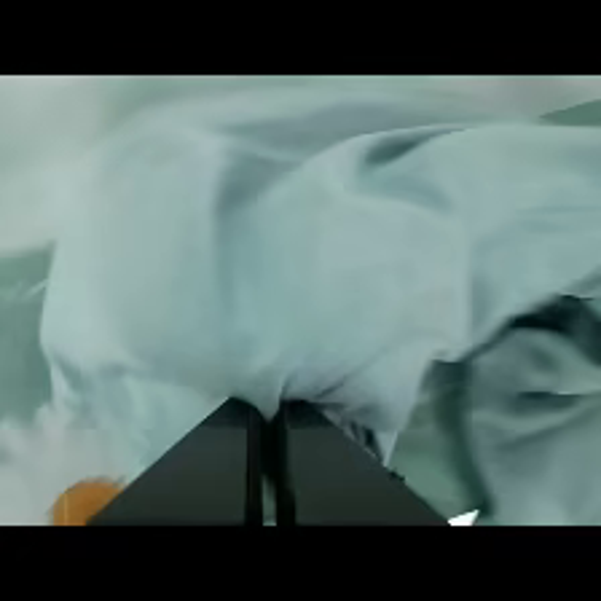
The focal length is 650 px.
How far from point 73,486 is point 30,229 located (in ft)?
0.385

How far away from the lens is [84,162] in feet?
0.986

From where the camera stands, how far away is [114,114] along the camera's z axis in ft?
1.010

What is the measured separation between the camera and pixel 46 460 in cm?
28.5

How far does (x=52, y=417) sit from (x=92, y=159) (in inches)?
4.71

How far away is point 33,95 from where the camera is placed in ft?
0.972

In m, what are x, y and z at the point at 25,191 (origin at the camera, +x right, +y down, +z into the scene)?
(-0.115, -0.054, 0.291)

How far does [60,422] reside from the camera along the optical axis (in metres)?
0.287

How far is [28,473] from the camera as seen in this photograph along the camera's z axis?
28.1 cm

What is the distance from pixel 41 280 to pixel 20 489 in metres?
0.092

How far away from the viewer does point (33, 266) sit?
0.290m

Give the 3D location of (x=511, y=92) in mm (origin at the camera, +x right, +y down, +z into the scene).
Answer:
(138, -131, 386)

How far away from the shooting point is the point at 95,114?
1.001ft

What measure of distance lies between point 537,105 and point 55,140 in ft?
0.923

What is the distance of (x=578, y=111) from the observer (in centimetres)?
40.1

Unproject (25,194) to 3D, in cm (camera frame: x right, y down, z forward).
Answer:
(-11.5, -5.3, 29.1)
